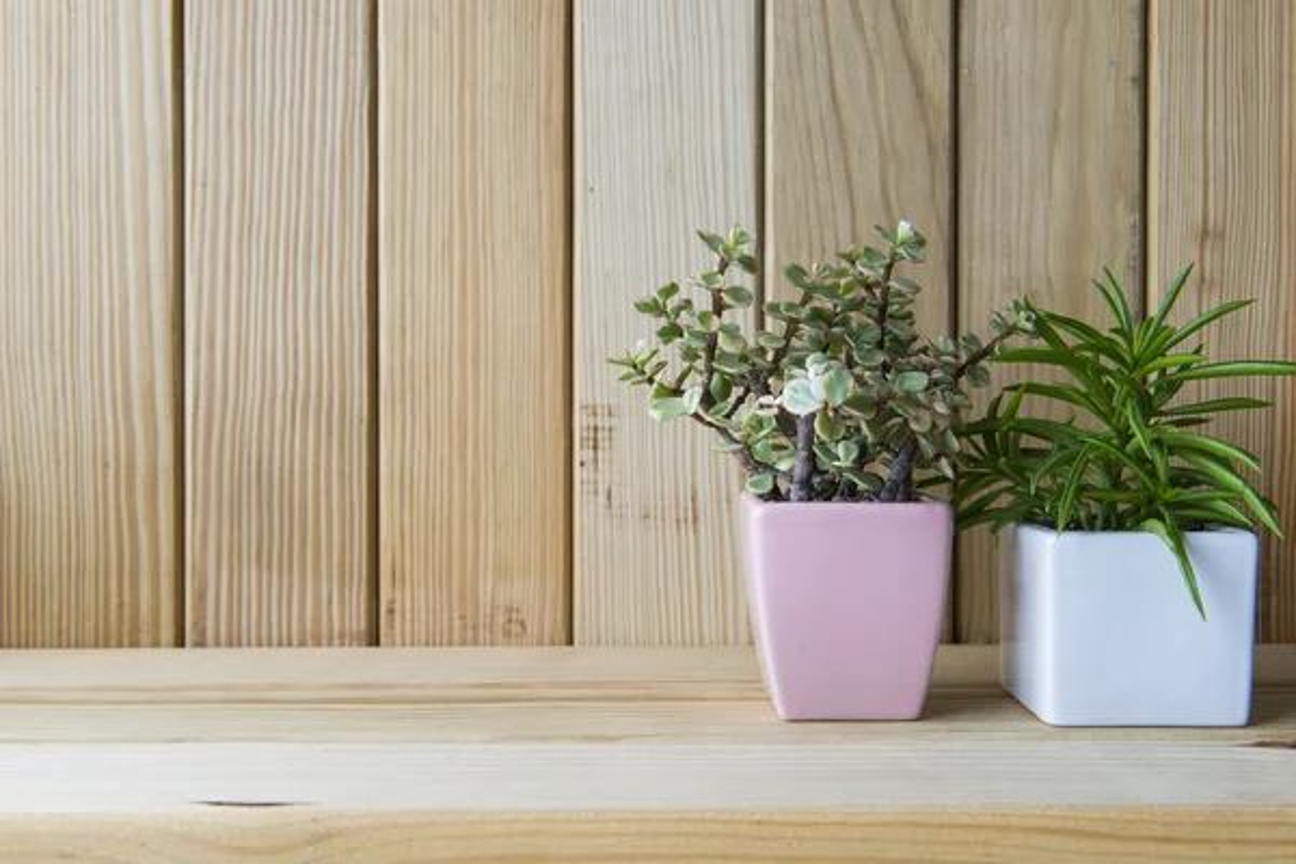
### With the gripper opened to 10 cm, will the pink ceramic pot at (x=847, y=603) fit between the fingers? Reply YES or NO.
YES.

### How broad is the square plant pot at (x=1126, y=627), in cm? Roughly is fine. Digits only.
10

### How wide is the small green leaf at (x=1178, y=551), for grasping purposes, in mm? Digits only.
6

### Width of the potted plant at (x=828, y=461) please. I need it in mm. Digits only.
151

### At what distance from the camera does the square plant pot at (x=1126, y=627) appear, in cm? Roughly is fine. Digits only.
68

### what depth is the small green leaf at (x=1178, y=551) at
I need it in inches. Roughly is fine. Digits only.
26

